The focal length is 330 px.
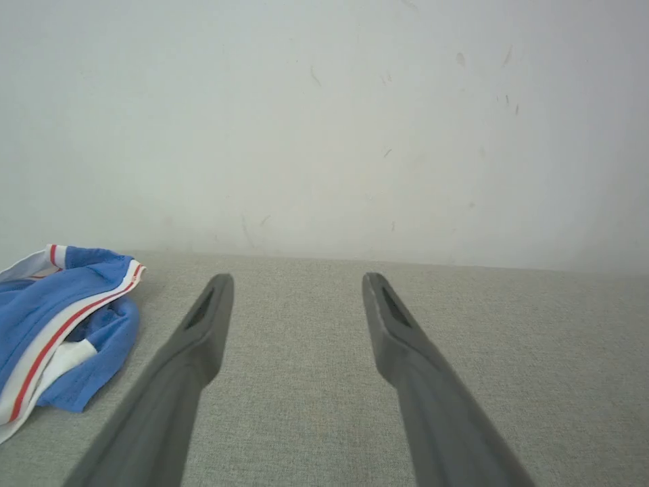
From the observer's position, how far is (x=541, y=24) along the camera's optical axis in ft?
1.45

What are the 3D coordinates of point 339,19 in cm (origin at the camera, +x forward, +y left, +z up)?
(44.5, -1.9, 30.4)

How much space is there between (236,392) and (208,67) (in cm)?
44.4

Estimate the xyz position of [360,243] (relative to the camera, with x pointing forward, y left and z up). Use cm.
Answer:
(62.0, -6.4, 0.0)

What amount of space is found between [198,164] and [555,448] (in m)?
0.56

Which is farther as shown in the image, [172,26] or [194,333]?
[172,26]

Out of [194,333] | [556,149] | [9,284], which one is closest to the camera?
[194,333]

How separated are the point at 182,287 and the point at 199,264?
5.9 centimetres

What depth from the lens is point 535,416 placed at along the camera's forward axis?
25.5 centimetres

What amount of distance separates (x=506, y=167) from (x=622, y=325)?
0.28 m

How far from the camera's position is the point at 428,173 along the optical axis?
55.2cm

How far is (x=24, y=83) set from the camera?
0.48 metres

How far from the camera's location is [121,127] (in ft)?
1.70

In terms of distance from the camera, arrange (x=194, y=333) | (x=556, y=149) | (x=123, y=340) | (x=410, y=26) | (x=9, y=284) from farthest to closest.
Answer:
(x=556, y=149) > (x=410, y=26) > (x=9, y=284) > (x=123, y=340) > (x=194, y=333)

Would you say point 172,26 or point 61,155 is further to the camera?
point 61,155

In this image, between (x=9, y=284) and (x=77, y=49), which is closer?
(x=9, y=284)

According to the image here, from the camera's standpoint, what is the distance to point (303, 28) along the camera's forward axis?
450 mm

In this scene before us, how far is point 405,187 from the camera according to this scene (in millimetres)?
565

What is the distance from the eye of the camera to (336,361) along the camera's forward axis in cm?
29.1

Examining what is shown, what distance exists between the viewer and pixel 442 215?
59.0cm

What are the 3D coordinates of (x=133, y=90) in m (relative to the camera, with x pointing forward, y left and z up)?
(0.491, 0.294, 0.235)

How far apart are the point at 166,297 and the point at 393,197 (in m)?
0.38

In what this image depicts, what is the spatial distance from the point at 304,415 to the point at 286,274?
200mm
